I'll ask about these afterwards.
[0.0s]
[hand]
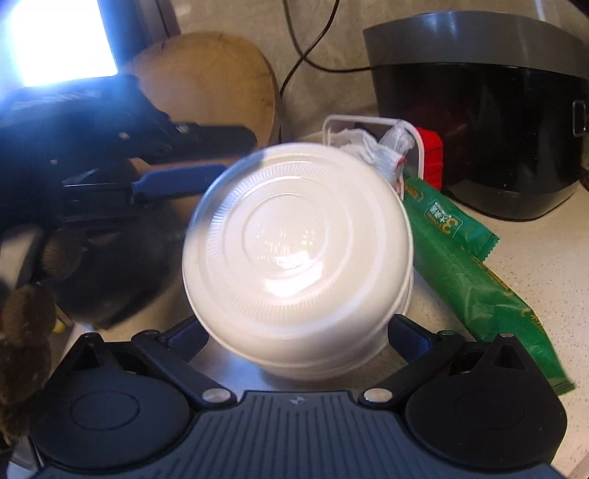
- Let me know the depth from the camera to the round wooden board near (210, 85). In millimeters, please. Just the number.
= 333
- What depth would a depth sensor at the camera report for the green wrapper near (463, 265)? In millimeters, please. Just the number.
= 144
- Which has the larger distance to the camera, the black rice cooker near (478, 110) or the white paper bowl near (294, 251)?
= black rice cooker
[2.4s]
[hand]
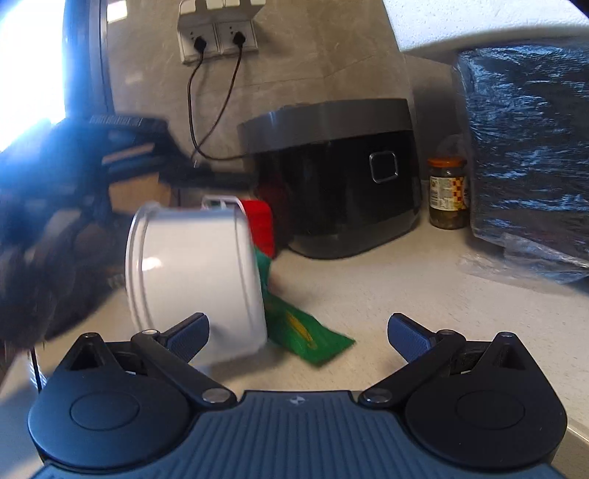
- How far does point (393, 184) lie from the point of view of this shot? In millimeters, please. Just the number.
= 364
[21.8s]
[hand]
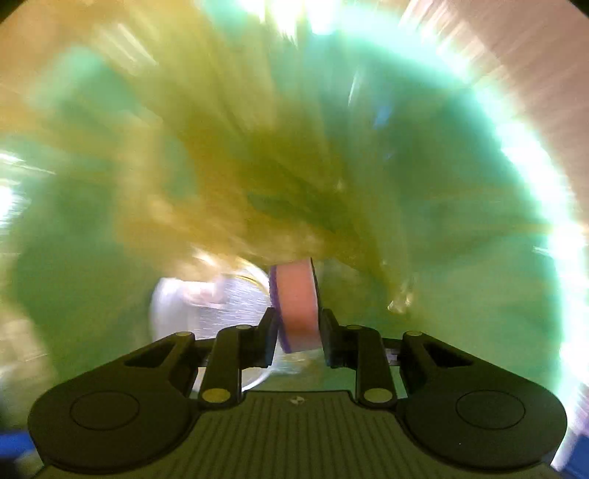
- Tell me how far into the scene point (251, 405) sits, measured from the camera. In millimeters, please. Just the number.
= 54
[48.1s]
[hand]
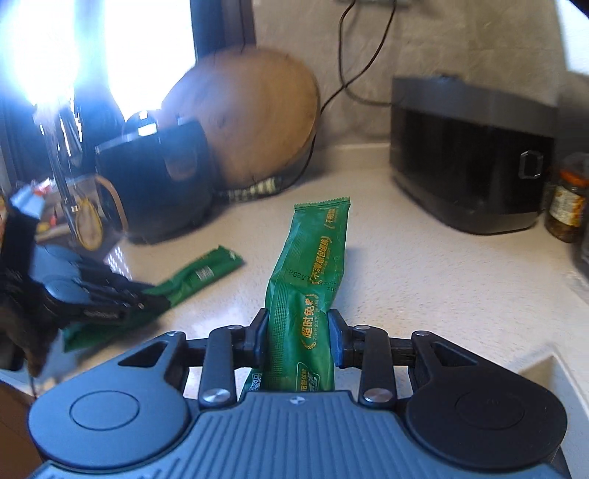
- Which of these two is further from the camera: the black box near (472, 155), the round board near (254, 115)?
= round board
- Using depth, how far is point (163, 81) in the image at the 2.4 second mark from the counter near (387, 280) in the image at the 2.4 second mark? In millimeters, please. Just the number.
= 641
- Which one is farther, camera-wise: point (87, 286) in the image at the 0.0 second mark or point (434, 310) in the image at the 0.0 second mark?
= point (87, 286) in the image at the 0.0 second mark
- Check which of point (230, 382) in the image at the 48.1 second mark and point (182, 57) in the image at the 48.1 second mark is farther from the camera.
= point (182, 57) in the image at the 48.1 second mark
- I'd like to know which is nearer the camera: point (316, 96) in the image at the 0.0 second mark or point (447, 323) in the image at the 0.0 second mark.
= point (447, 323) in the image at the 0.0 second mark
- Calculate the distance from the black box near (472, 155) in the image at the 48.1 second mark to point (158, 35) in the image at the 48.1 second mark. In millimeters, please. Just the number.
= 819
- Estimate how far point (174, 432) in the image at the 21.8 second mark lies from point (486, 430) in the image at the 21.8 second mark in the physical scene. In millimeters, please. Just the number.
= 64
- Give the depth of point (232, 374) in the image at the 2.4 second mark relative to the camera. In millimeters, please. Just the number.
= 227
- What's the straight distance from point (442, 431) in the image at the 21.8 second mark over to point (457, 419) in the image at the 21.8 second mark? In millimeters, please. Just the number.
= 5
